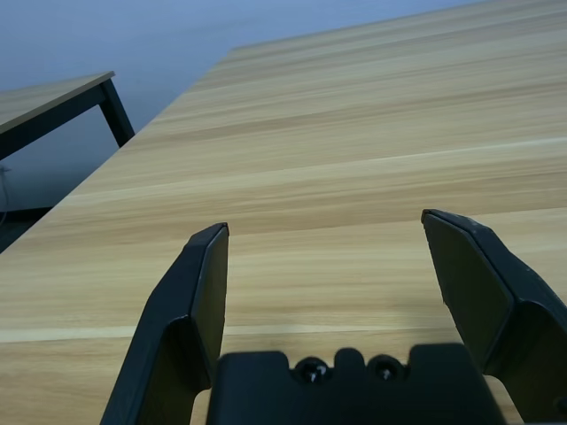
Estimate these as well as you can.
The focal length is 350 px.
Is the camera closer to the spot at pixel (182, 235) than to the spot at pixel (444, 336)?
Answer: no
